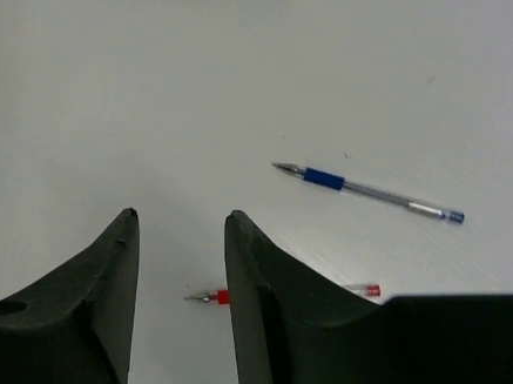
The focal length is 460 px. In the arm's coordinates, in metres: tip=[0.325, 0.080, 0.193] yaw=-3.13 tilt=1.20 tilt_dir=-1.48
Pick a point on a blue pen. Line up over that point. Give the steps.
Blue pen: at (318, 177)
Going straight down, the gripper lands at: (239, 274)
Offset right in the picture: about 0.063 m
Offset up in the picture: about 0.068 m
Picture right, in the arm's axes = (cos(yaw), sin(yaw)) = (cos(-3.13), sin(-3.13)) = (-1.000, -0.012)
Picture up, in the arm's axes = (-sin(yaw), cos(yaw)) = (0.012, -1.000)
Move = offset right * picture right + offset up * picture up = 0.063 * (-1.000, -0.012) + 0.068 * (0.012, -1.000) = (-0.062, -0.069) m
Target = tip + move = (0.325, 0.080) + (-0.062, -0.069) = (0.263, 0.011) m
Length of the move = sqrt((-0.062)^2 + (-0.069)^2) = 0.093 m
Lined up before moving (within 0.02 m)? 0.093 >= 0.02, so no
